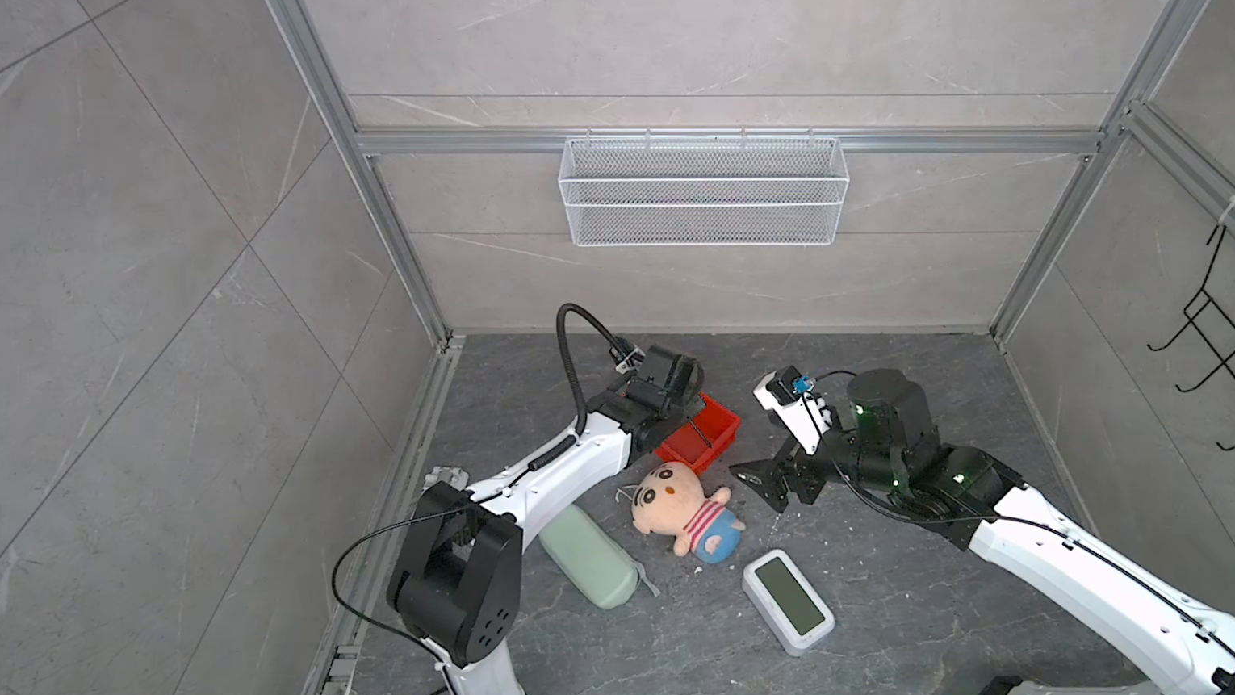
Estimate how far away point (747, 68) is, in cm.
86.7
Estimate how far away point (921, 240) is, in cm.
110.8
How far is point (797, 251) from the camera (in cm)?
111.3
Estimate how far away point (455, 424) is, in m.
1.093
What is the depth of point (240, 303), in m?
0.729
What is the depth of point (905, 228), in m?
1.087
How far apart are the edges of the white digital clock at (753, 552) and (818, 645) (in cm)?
15.2
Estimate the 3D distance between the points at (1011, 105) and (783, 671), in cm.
92.0
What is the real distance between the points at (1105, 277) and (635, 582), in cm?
91.1
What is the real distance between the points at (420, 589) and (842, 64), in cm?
86.5
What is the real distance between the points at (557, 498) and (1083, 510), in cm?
95.5
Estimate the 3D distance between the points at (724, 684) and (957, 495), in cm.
47.3
